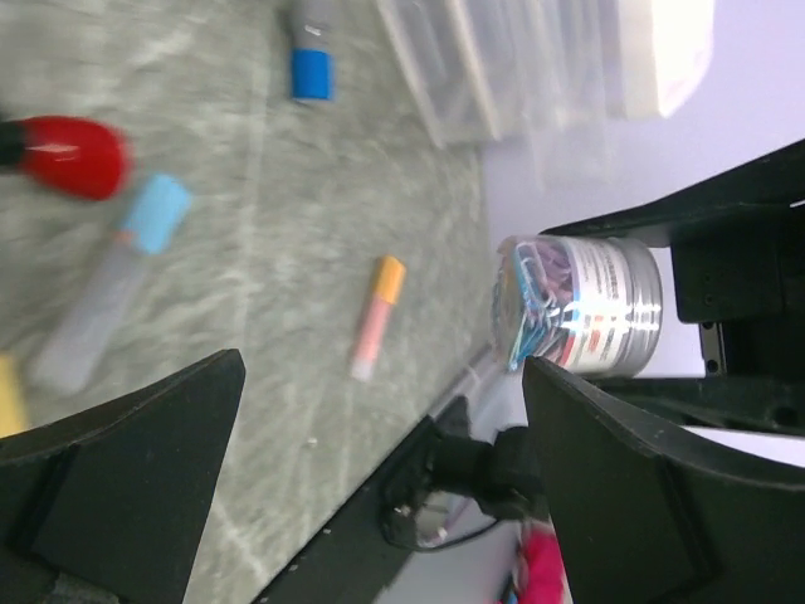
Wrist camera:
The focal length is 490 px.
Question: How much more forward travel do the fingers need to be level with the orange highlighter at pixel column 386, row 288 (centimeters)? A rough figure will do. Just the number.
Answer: 21

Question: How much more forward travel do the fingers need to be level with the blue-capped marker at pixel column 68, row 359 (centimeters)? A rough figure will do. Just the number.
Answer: 4

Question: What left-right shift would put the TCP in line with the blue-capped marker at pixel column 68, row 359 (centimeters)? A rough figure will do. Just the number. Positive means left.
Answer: +14

